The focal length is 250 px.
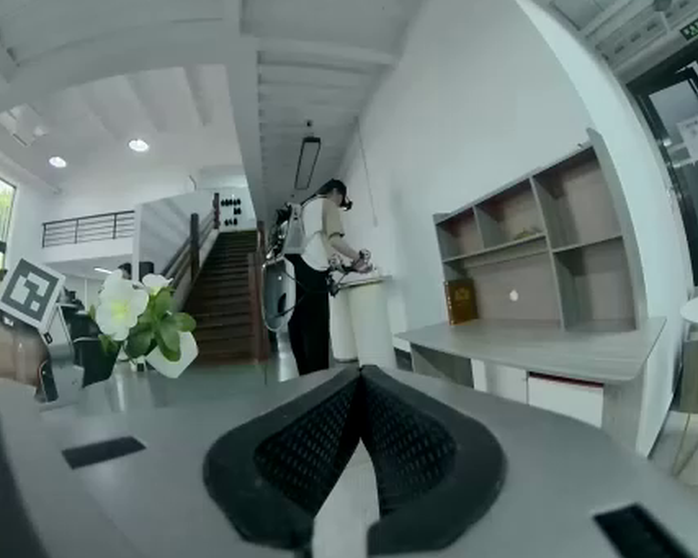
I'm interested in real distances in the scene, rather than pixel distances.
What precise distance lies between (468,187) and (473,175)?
0.227ft

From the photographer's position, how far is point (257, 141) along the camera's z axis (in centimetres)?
247.2

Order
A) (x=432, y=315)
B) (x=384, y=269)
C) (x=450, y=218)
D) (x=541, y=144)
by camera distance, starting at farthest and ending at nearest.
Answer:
(x=384, y=269) → (x=432, y=315) → (x=450, y=218) → (x=541, y=144)

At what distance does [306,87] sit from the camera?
1.95 meters

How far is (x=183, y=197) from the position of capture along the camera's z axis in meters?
4.12

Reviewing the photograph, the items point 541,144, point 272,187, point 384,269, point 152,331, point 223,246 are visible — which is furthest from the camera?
point 223,246

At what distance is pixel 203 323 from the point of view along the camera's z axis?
3.47 metres

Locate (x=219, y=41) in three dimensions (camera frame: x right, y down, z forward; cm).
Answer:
(-91.1, -156.5, 111.7)

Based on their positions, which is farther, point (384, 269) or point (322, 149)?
point (322, 149)

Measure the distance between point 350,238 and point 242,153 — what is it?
175.1 cm

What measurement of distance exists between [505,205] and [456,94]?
72.6 centimetres

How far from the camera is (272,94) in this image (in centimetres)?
195.6

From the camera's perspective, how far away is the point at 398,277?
2.10m

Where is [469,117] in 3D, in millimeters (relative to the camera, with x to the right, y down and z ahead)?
(640, -842, 1046)

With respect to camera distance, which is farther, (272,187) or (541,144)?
(272,187)

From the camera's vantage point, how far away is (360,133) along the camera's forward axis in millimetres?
2484

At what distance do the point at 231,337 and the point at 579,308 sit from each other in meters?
3.67

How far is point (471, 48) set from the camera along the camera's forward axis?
878mm

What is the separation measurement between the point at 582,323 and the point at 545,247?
0.32 meters

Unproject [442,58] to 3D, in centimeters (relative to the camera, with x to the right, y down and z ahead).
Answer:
(56.6, -133.6, 109.4)

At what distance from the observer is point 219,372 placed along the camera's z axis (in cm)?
251.0

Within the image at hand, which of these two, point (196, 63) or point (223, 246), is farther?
point (223, 246)

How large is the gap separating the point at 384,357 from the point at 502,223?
1231mm
